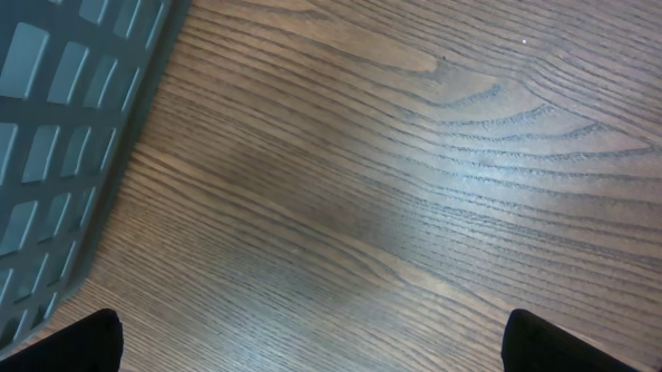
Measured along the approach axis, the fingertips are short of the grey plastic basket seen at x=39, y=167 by 7.8 centimeters.
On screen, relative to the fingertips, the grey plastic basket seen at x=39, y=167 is higher.
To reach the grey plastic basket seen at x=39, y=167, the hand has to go left.
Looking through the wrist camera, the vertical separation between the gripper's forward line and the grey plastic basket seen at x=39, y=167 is 1.6 centimeters up.
